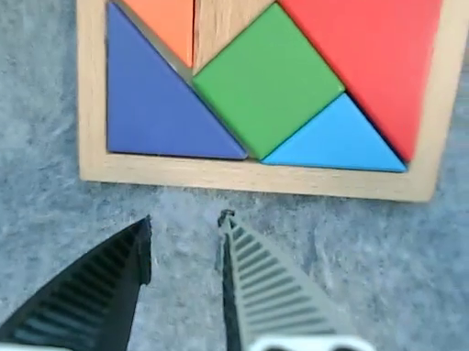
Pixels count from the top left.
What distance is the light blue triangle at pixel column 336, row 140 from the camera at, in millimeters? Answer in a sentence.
From the viewpoint of this photo, the light blue triangle at pixel column 336, row 140 is 135 mm away.

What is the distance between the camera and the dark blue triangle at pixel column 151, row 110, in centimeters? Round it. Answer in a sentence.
From the viewpoint of this photo, the dark blue triangle at pixel column 151, row 110 is 14 cm away.

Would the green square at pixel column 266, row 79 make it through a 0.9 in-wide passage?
No

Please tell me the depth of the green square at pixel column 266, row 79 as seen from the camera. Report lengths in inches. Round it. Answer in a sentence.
The distance between the lens and the green square at pixel column 266, row 79 is 5 in.

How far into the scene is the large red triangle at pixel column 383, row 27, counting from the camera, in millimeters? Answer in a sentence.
Seen from the camera, the large red triangle at pixel column 383, row 27 lies at a depth of 125 mm.

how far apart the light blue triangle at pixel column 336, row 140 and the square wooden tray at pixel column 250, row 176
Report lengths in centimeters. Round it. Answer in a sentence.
The actual distance between the light blue triangle at pixel column 336, row 140 and the square wooden tray at pixel column 250, row 176 is close to 3 cm.

